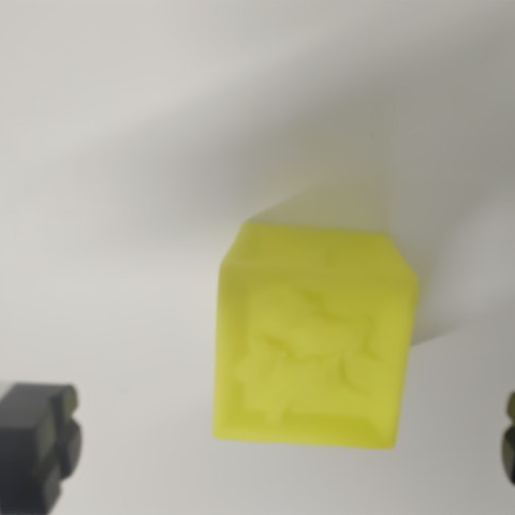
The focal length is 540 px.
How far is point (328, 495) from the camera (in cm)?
22.8
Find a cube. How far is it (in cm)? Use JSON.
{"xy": [315, 310], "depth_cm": 15.0}
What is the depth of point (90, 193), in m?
0.192
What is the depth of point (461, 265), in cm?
19.9
